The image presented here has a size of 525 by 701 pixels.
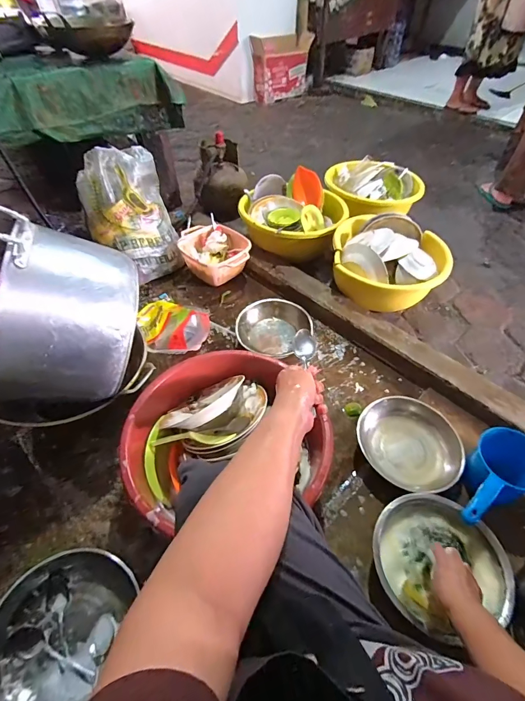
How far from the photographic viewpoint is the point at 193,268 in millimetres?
1239

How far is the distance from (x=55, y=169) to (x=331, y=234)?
4.213 ft

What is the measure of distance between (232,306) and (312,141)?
5.490ft

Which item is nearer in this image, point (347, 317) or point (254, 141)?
point (347, 317)

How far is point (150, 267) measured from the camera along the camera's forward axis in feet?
4.12

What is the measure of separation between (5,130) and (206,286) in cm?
73.3

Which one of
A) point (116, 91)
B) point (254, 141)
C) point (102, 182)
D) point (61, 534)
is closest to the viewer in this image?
point (61, 534)

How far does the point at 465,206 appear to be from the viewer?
5.736 feet

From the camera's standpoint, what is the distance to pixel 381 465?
838 mm

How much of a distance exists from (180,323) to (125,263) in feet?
1.07

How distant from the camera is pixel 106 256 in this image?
0.75m

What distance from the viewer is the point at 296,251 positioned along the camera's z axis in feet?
4.50

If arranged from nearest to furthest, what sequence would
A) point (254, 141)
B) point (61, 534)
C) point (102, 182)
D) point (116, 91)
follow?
point (61, 534), point (102, 182), point (116, 91), point (254, 141)

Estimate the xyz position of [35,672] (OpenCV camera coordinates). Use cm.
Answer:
(-37.6, 53.1, 57.5)

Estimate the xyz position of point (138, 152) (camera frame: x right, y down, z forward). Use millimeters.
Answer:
(-398, -636, 1118)

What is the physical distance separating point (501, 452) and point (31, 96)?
1571mm

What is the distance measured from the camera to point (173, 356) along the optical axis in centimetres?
107.7

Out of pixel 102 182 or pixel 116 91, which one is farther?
pixel 116 91

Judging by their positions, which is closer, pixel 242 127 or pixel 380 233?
pixel 380 233

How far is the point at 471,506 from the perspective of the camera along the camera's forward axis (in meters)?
0.68

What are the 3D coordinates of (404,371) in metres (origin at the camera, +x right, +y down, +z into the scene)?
(0.418, 0.062, 1.023)

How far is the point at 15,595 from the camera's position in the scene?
59.7 centimetres

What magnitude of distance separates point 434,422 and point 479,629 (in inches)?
17.86
